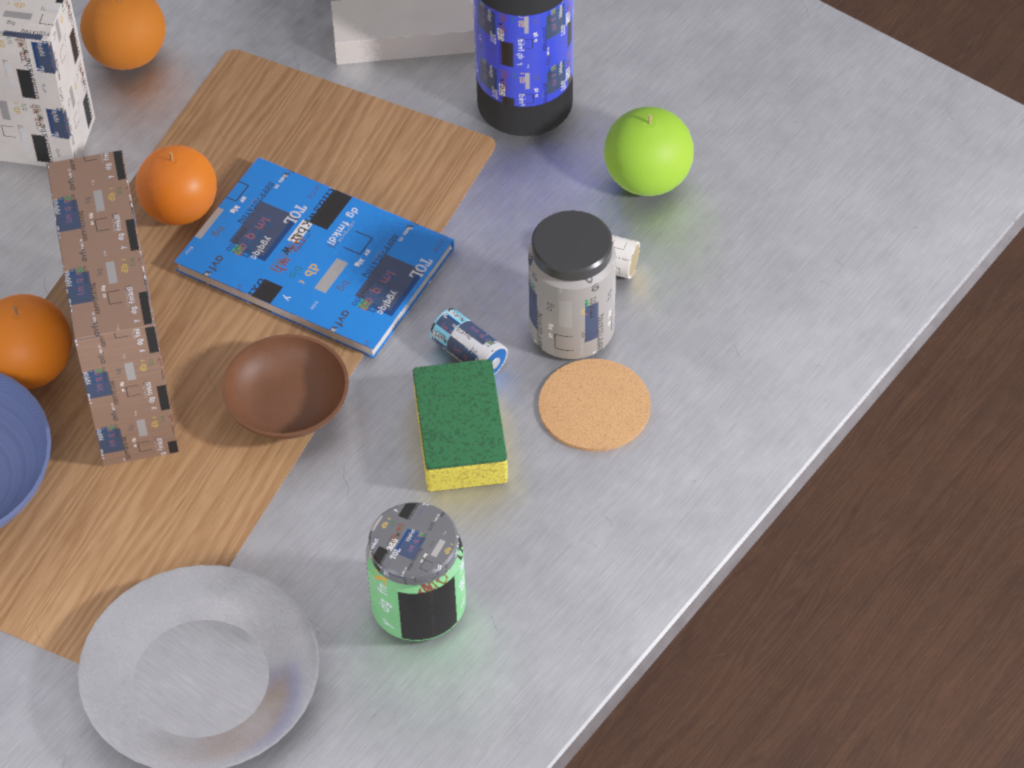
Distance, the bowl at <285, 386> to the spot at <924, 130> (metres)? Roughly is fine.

0.6m.

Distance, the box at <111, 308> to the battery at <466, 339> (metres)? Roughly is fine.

0.3m.

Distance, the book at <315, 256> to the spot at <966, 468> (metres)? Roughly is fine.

1.0m.

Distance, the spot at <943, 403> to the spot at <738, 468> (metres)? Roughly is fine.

1.0m.

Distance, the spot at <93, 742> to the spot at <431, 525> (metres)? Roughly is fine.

0.3m.

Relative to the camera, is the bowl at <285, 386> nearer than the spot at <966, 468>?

Yes.

